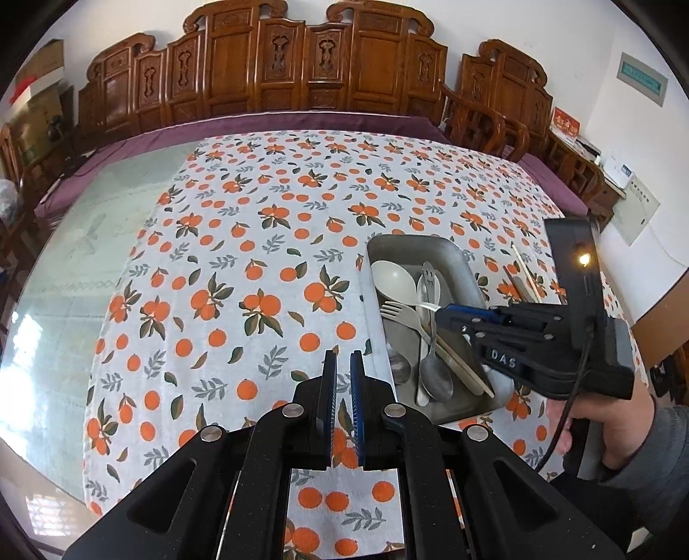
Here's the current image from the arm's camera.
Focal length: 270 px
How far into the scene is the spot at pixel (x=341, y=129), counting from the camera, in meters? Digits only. 0.893
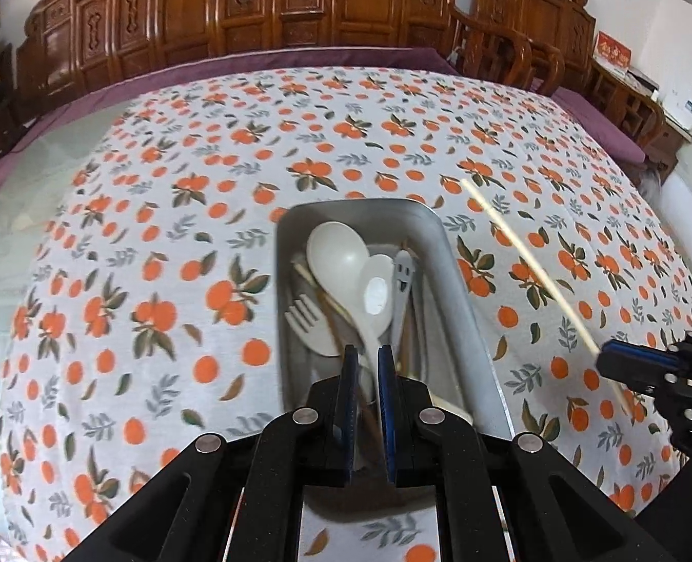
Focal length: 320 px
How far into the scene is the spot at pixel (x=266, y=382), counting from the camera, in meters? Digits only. 0.210
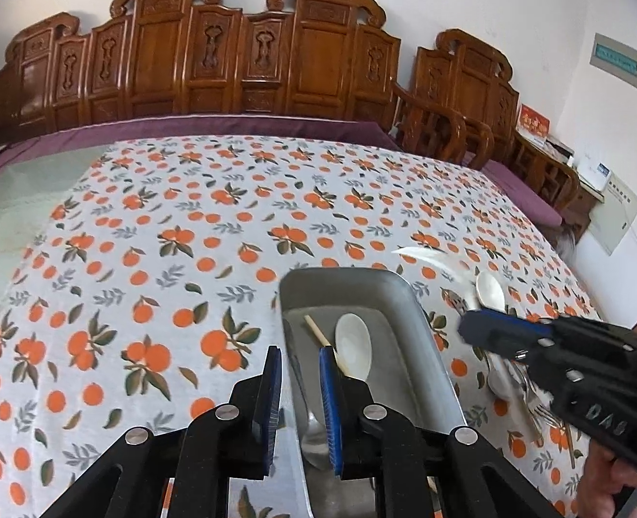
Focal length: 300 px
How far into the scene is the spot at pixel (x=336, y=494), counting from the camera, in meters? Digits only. 0.165
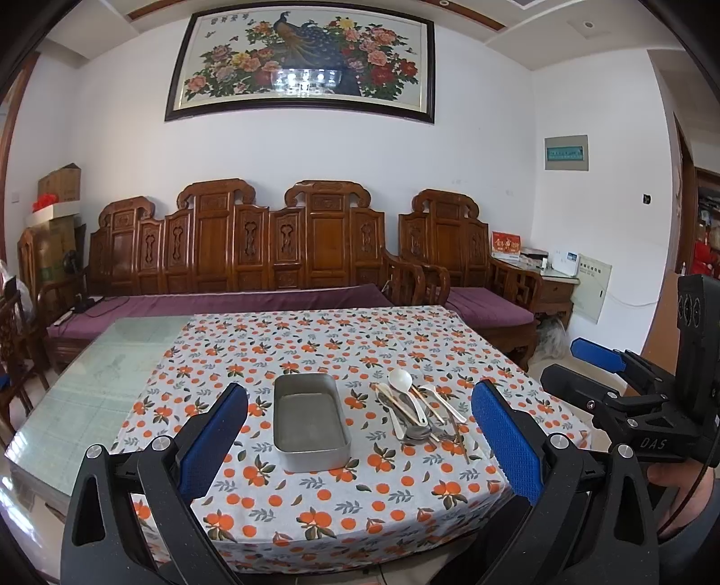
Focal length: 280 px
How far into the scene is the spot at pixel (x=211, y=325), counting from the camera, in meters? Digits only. 0.842
